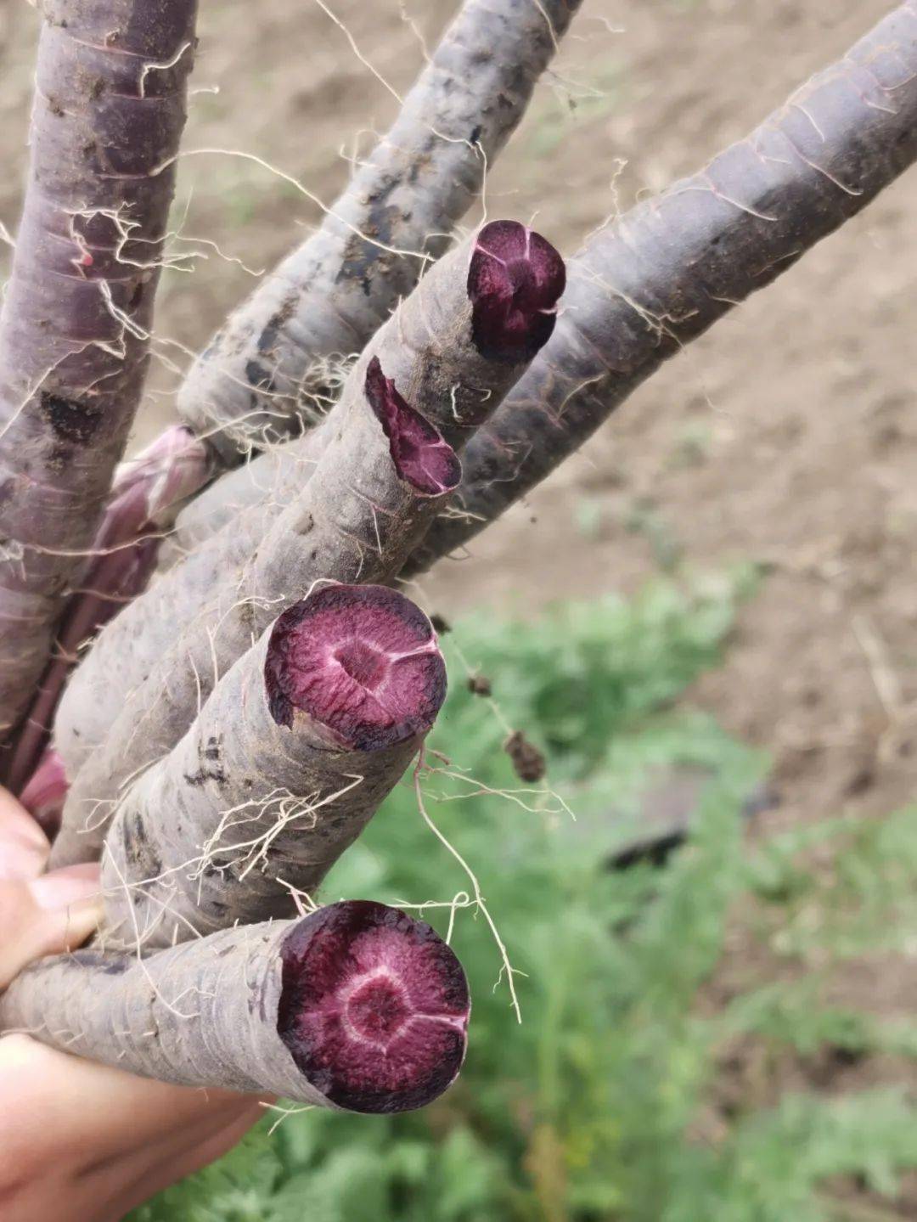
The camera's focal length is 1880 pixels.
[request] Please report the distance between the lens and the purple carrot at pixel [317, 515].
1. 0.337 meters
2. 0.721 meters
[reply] 1
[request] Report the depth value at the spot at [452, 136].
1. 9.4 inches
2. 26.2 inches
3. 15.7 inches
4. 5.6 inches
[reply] 3
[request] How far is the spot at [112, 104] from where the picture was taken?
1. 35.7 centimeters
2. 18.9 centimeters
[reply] 1
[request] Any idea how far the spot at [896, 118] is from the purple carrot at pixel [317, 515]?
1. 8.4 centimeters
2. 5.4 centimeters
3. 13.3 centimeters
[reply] 3
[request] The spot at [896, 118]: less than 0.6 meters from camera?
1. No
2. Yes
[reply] 2
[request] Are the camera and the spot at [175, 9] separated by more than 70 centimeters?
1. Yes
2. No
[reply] 2
